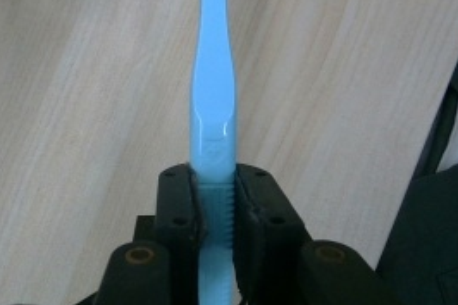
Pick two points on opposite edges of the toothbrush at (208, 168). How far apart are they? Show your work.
True size ~ 1.0 cm
Endpoints: (193, 168), (235, 168)
Size in the image = 235 - 193 = 42 px
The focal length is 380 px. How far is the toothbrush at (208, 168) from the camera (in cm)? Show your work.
Distance = focal length * true size / size in the image = 380 * 1.0 / 42 = 9.0 cm
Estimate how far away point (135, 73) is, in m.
0.150
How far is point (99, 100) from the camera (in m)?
0.150
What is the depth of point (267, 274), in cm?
7.4
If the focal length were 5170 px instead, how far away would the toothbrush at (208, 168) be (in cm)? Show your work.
Distance = focal length * true size / size in the image = 5170 * 1.0 / 42 = 123.1 cm
